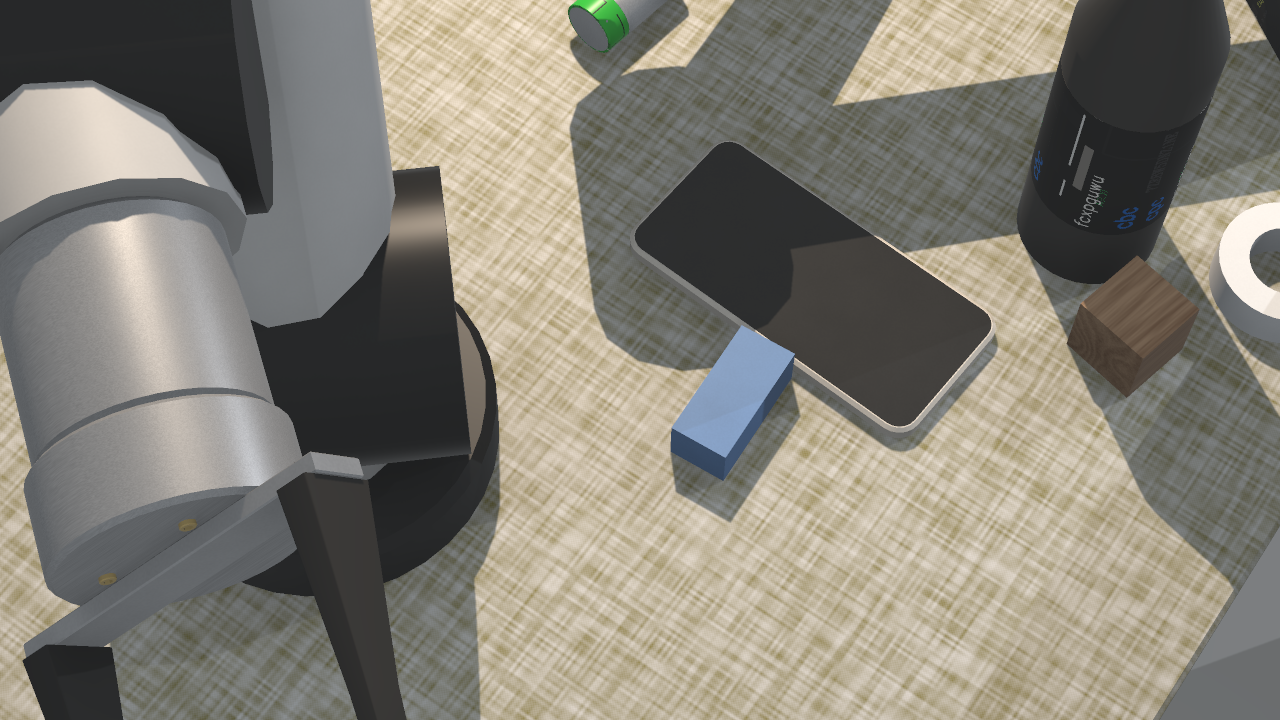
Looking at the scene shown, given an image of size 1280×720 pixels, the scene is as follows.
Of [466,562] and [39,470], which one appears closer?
[39,470]

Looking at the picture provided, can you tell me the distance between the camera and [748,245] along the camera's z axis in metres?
1.01

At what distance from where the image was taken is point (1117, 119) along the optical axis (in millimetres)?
906

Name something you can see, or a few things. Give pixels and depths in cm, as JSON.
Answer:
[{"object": "phone", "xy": [814, 287], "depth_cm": 99.9}]

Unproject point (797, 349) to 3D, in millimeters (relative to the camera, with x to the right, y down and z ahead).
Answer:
(65, -4, 985)

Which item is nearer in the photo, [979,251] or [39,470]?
[39,470]

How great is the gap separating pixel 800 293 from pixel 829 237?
0.099 feet

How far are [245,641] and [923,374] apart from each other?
0.29m

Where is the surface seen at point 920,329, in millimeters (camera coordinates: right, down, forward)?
(116, -13, 990)

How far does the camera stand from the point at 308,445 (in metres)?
0.86

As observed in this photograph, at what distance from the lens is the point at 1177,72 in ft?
2.89

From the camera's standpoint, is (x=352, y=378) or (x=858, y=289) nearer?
(x=352, y=378)

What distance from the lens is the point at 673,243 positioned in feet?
3.31

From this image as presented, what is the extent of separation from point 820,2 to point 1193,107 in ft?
0.74

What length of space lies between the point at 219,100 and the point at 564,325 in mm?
336

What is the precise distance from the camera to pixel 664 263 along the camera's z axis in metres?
1.00

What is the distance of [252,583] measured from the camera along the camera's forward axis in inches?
36.81

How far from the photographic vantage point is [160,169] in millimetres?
670
